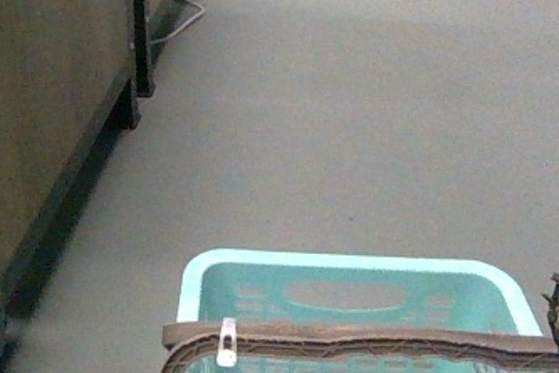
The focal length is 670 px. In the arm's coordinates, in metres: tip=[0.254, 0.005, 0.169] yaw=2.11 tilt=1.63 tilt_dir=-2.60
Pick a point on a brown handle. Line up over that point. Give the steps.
Brown handle: at (190, 340)
Where the gripper would land: below the image
Offset right in the image ≈ -0.011 m
Offset up in the image ≈ 0.209 m
Image right, in the arm's axes = (cos(yaw), sin(yaw)) = (cos(2.11), sin(2.11)) = (-0.513, 0.858)
Image up, in the arm's axes = (-sin(yaw), cos(yaw)) = (-0.858, -0.513)
Move = offset right · image right + offset up · image up = -0.011 · (-0.513, 0.858) + 0.209 · (-0.858, -0.513) = (-0.174, -0.117) m
Goal = tip + move = (0.254, 0.005) + (-0.174, -0.117) = (0.080, -0.112) m
Length of the move = √((-0.174)² + (-0.117)²) = 0.210 m
Lined up before the move (within 0.02 m)? 0.210 ≥ 0.02, so no
